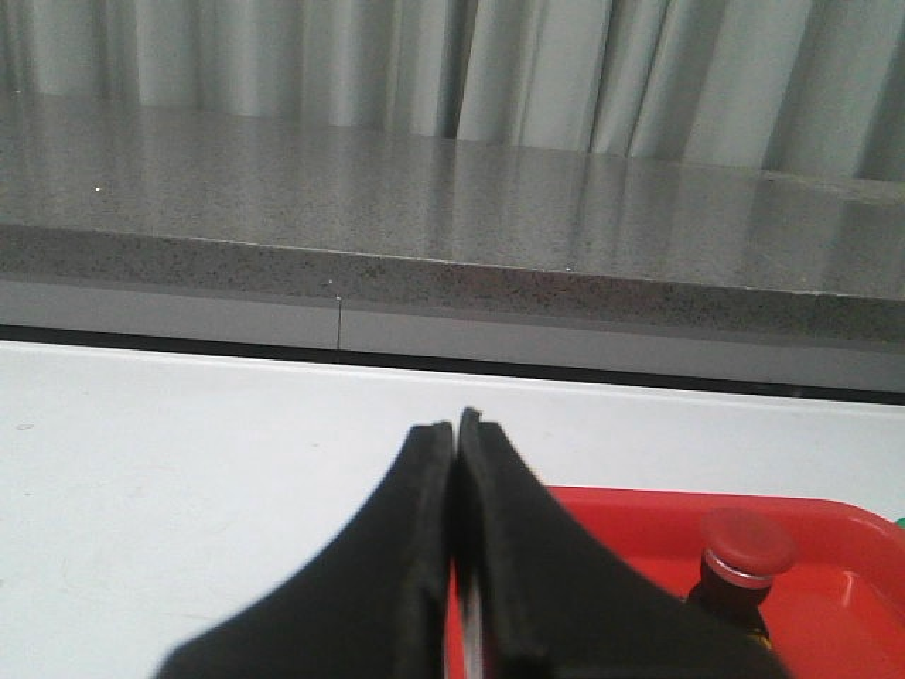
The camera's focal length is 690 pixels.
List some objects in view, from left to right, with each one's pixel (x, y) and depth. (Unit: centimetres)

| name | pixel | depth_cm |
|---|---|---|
| bottle with red cap | [744, 550] | 26.9 |
| red tray | [839, 613] | 37.0 |

